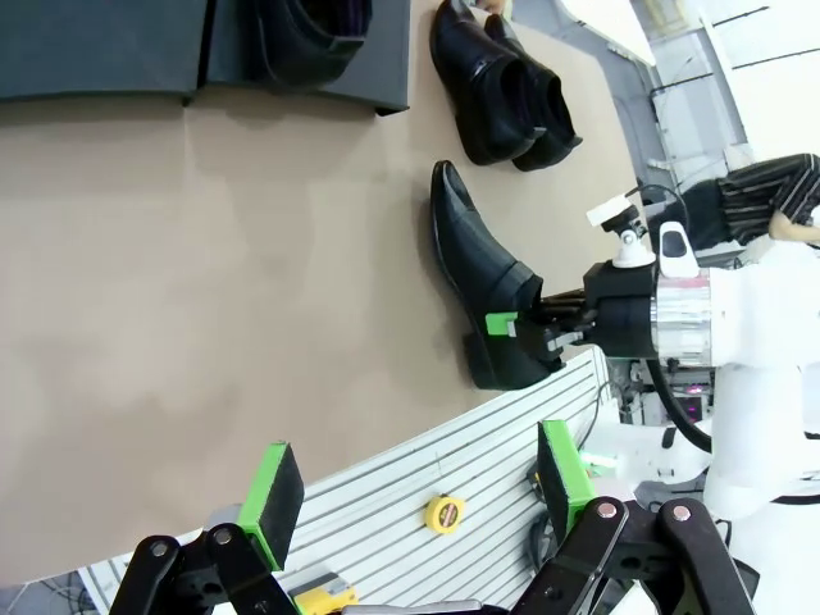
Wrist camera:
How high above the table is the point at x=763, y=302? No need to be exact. 341 mm.
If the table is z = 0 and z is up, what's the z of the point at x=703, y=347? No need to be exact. 282 mm.
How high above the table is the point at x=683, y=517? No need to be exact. 370 mm.
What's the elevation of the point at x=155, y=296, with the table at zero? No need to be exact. 0 mm.
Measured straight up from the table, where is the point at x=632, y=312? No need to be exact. 227 mm.
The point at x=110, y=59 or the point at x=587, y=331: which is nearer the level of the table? The point at x=110, y=59.
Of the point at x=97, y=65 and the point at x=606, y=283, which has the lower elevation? The point at x=97, y=65.
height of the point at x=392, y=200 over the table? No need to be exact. 0 mm.
